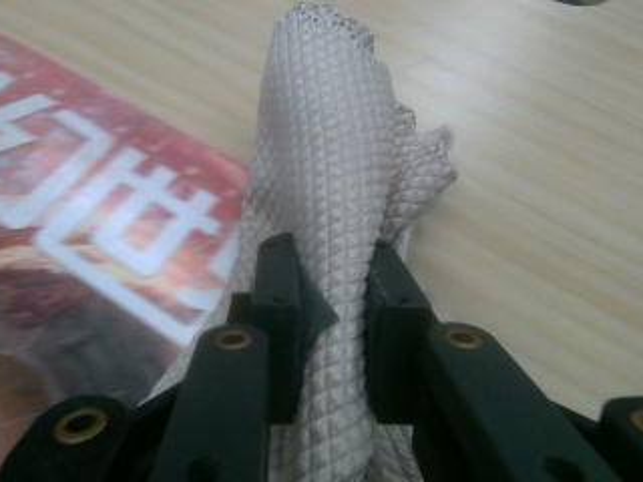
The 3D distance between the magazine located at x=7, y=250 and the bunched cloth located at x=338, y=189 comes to 9 centimetres.
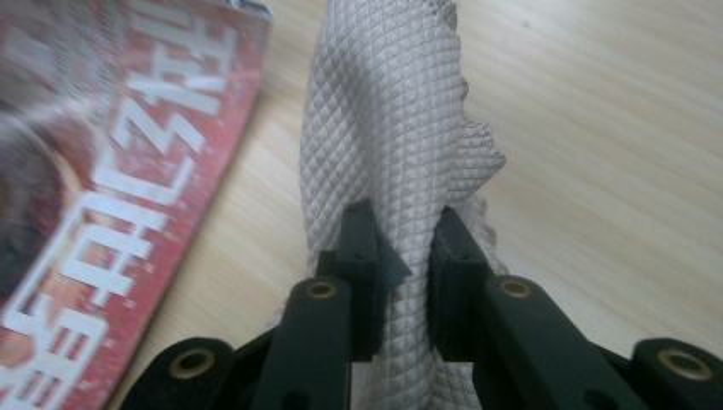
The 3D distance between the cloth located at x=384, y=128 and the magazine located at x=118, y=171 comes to 14 centimetres.
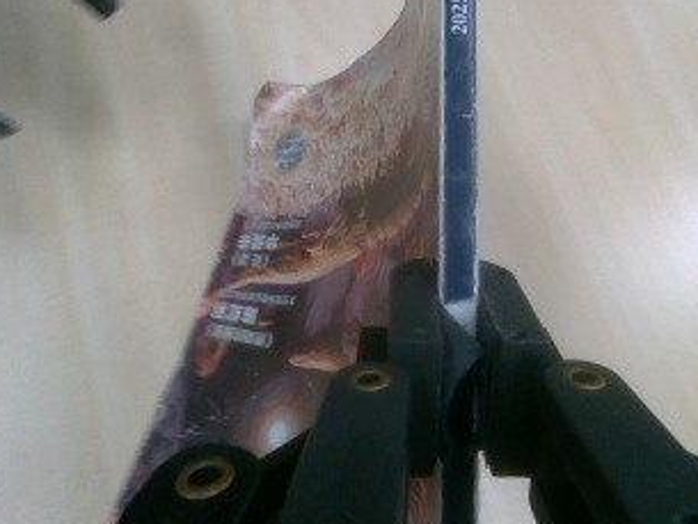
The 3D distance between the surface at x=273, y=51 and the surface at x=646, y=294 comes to 26 centimetres.
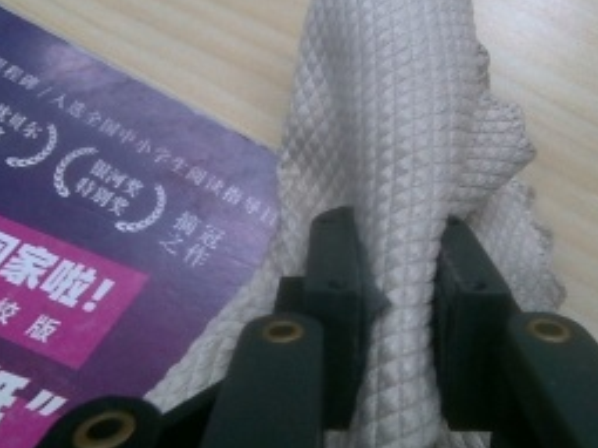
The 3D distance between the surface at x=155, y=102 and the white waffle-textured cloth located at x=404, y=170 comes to 8 centimetres.
